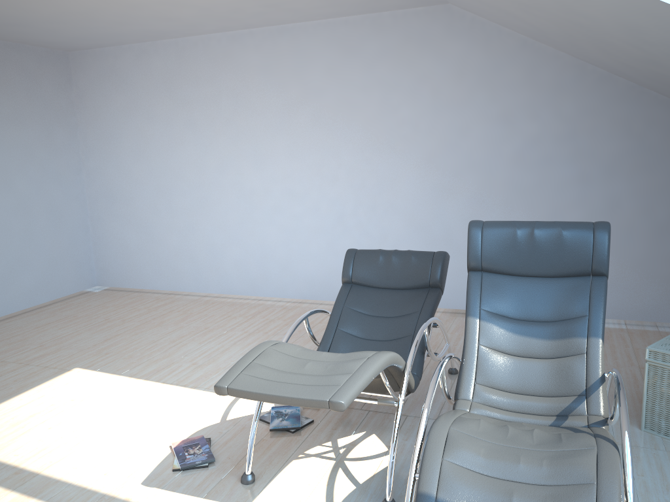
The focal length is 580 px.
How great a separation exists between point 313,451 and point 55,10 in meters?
4.27

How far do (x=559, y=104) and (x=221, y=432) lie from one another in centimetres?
393

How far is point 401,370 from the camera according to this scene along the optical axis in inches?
118

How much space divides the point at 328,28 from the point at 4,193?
3.85 metres

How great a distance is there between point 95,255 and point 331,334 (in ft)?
15.6

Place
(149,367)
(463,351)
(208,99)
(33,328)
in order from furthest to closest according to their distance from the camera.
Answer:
(208,99), (33,328), (149,367), (463,351)

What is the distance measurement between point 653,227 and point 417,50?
8.72ft

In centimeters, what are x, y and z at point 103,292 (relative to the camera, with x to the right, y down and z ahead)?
(-291, 52, 730)

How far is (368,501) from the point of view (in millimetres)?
2817

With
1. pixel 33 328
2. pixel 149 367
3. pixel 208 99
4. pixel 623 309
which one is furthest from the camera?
pixel 208 99

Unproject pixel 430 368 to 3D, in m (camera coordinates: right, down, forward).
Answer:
(0.72, 0.90, 4.42)

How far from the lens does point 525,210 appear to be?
5.39 m

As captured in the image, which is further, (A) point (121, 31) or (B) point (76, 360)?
(A) point (121, 31)

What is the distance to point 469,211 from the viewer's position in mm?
5585

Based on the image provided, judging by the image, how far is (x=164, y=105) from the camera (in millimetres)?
6617

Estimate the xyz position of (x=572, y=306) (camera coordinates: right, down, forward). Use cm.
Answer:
(122, 28, 298)

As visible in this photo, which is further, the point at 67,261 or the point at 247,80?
the point at 67,261

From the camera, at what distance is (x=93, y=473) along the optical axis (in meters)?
3.16

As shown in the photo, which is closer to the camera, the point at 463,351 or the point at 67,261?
the point at 463,351

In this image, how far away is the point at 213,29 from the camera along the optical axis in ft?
19.7

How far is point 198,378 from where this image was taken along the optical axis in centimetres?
441

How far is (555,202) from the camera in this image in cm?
529

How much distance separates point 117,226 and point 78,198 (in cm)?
58
